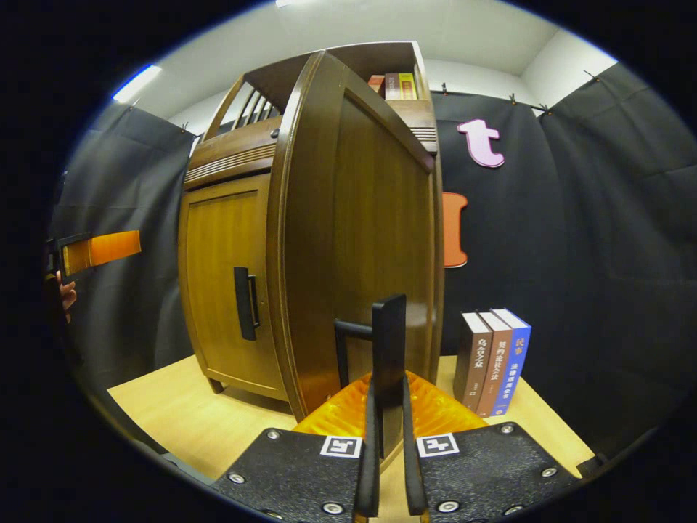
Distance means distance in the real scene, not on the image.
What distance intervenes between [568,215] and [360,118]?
95.3 cm

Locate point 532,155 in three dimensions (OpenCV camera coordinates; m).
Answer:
(0.746, -0.526, 0.648)

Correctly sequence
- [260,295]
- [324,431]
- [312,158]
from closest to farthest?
[324,431] → [312,158] → [260,295]

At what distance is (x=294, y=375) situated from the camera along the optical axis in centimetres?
12.9

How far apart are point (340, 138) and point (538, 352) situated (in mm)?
1029

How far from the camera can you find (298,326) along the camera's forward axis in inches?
5.26

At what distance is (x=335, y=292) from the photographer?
0.16m

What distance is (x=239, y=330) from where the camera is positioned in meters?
0.43

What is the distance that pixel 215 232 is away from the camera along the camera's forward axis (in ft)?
1.39

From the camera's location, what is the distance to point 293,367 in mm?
129

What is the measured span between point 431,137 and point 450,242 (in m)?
0.51

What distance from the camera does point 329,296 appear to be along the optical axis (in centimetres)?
15.7

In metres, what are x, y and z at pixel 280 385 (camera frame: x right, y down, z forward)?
(-0.153, 0.292, 0.414)

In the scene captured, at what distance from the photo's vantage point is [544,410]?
0.954ft

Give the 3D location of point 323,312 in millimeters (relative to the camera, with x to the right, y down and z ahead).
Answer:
(-17, 38, 151)

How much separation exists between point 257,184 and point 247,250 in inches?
5.44

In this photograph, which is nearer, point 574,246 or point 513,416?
point 513,416

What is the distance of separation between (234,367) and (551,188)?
1257mm

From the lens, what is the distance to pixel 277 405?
492mm

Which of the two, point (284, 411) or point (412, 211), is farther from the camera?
point (284, 411)

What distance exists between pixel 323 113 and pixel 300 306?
0.15 m

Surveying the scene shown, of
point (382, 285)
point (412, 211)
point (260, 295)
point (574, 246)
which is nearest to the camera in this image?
point (382, 285)
